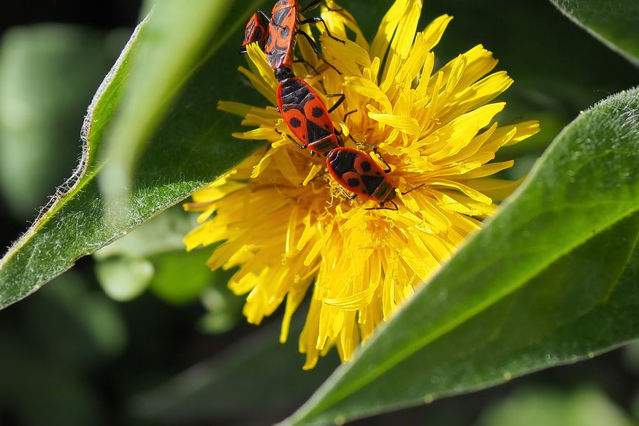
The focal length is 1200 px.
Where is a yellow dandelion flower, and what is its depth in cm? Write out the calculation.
Location: (337, 228)
Opposite edges: (252, 321), (474, 47)
Size in pixels = sqrt((474 - 252)^2 + (321 - 47)^2) = 353 px
Physical size ≈ 4.0 cm
Distance = focal length * physical size / size in pixels = 1200 * 4.0 / 353 = 13.6 cm
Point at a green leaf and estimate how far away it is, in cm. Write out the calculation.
Location: (41, 106)
Opposite edges: (12, 211), (65, 24)
Size in pixels = sqrt((65 - 12)^2 + (211 - 24)^2) = 194 px
Physical size ≈ 3.2 cm
Distance = focal length * physical size / size in pixels = 1200 * 3.2 / 194 = 19.8 cm
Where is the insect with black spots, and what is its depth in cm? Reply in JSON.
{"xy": [361, 176], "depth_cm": 13.2}
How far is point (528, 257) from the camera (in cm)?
11.7
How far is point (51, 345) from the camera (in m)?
0.217
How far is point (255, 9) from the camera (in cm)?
13.4
